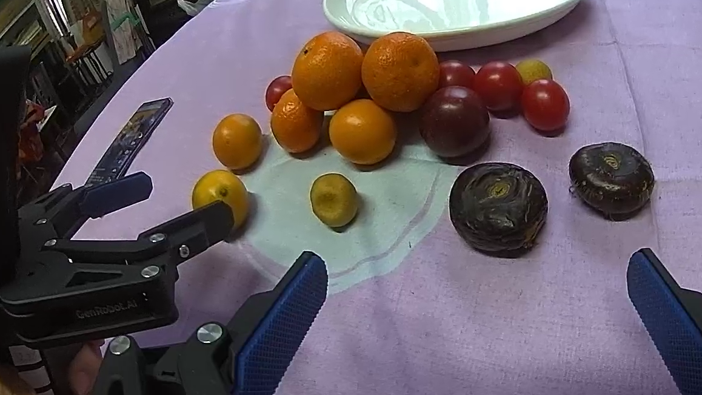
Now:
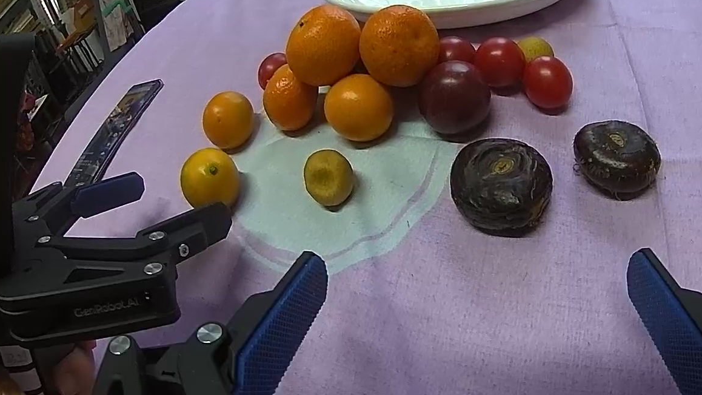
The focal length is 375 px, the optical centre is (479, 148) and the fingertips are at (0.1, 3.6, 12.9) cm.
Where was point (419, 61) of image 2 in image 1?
[419, 87]
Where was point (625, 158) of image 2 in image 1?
[618, 180]
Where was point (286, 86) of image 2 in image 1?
[292, 110]
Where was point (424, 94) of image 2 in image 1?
[425, 119]
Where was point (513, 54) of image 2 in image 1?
[511, 78]
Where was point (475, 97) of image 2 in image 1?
[474, 121]
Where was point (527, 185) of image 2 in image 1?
[522, 209]
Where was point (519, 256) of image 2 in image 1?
[515, 275]
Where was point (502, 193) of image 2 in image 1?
[497, 216]
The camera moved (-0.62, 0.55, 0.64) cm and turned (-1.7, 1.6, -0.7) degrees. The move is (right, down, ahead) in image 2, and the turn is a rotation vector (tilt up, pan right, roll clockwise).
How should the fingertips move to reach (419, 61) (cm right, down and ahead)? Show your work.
Same point in image 1: (419, 87)
Lens distortion: too large to triangulate
Estimated depth ≈ 18.5 cm
Right of the camera ≈ -3.1 cm
Down from the camera ≈ -4.4 cm
From the fingertips = (right, down, depth) − fingertips = (-3.1, -4.4, 18.5) − (0.1, 3.6, 12.9) = (-3.2, -8.0, 5.6) cm
If I closed now, would that point be between the fingertips? no
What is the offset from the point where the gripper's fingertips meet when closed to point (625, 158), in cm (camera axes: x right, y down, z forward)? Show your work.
Same point in image 1: (618, 180)
Lens distortion: small
Without the rotation = (618, 180) rotated by (1.7, -1.6, 0.7) degrees = (606, 170)
Disparity in x = 606 − 625 = -19 px
Pixels from centre = 606 − 479 = 127 px
Depth = (focal length × move right − pixels from centre × move ahead) / disparity = (375 × (-0.62) − 127 × 0.64) / (-19) = (-232.5 − 81.28) / (-19) = -313.78 / (-19) = 16.5 cm
Right of the camera ≈ 6.8 cm
Down from the camera ≈ 0.5 cm
From the fingertips = (right, down, depth) − fingertips = (6.8, 0.5, 16.5) − (0.1, 3.6, 12.9) = (6.7, -3.1, 3.6) cm
If I closed now, would that point be between the fingertips? no
